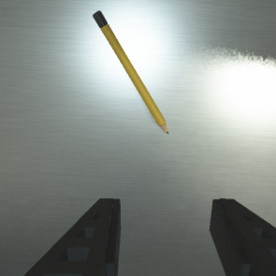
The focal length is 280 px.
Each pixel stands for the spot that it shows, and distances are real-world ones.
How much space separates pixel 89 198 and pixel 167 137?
0.12 m

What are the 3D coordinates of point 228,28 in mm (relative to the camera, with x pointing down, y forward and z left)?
(-107, 279, -89)

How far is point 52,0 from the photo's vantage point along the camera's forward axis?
0.873 ft

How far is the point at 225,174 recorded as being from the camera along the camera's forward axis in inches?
13.07

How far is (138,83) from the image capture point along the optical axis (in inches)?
11.22

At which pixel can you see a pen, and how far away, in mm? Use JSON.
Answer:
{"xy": [129, 69], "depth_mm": 280}

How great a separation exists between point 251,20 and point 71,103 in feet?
0.65

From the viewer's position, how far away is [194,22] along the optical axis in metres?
0.28

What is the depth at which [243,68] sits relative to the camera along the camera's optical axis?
29.3 cm

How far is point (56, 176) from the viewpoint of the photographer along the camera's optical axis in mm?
326

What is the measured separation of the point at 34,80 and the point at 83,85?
0.166 feet

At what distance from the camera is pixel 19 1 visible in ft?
0.87

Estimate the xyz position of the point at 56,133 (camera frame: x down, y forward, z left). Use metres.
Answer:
(-0.005, 0.309, 0.089)

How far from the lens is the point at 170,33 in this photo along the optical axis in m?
0.28
